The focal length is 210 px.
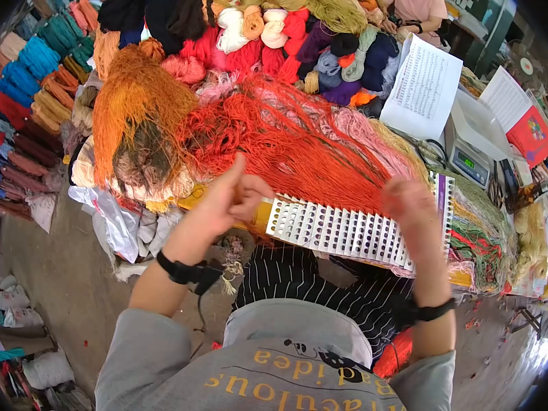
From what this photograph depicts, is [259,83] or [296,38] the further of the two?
[259,83]

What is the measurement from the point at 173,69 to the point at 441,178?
0.728 m

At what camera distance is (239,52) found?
1.335 feet

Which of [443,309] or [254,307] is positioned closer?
[443,309]

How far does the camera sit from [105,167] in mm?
415

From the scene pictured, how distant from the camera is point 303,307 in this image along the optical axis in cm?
39.7

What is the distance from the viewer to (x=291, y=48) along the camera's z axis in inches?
15.34

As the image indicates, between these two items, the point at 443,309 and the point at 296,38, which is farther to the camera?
the point at 296,38

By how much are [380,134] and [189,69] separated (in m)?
0.526

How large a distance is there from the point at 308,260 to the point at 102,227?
1.086m

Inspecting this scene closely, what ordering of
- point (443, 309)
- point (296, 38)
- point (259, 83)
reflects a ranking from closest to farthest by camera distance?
point (443, 309)
point (296, 38)
point (259, 83)

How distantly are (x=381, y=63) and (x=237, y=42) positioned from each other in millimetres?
341

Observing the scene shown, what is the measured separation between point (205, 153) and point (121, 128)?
0.712 feet

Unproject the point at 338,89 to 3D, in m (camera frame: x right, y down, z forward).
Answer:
(0.158, -0.279, 0.438)

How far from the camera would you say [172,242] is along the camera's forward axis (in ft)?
0.935

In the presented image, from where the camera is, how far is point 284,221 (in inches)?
17.03

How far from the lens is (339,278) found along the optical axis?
102.9 cm

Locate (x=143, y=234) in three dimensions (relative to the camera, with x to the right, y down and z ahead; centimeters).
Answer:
(-59.4, 13.4, 82.7)

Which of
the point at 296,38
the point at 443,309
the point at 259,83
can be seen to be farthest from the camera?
the point at 259,83

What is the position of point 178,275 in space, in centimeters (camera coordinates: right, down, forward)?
(-14.8, 10.9, 29.3)

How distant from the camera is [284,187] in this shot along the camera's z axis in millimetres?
451

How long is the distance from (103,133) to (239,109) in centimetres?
34.9

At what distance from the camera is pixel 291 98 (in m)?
0.460
